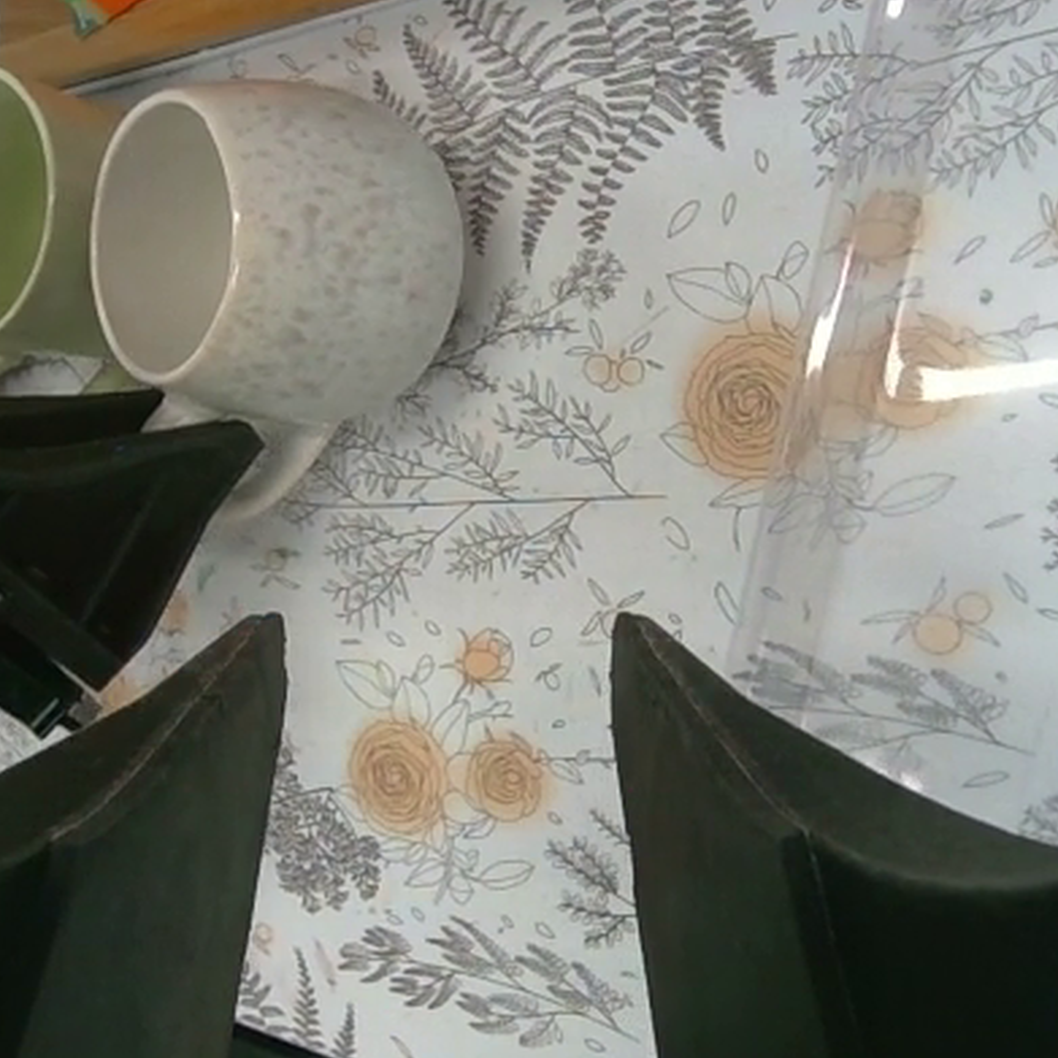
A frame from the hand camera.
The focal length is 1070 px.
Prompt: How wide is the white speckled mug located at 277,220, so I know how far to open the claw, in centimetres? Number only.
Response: 10.2

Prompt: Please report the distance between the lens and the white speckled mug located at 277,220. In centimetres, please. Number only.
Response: 25.7

